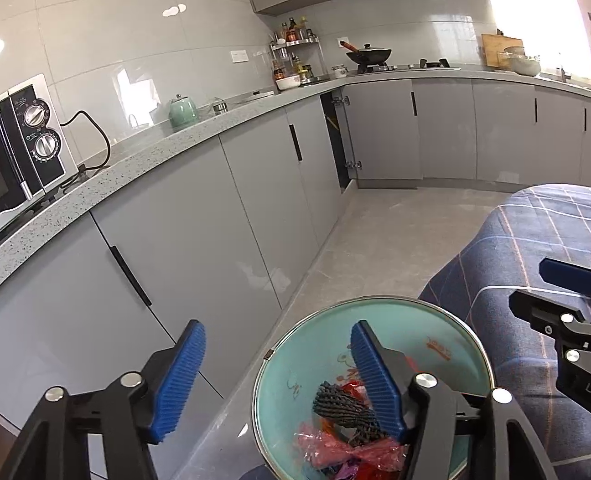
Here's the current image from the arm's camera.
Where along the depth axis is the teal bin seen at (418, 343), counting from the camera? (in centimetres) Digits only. 28.7
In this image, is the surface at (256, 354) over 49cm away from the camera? Yes
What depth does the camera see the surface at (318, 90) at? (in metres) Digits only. 1.214
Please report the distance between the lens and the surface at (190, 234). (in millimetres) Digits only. 613
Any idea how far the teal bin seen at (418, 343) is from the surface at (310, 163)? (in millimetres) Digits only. 994
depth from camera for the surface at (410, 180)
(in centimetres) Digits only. 174.9
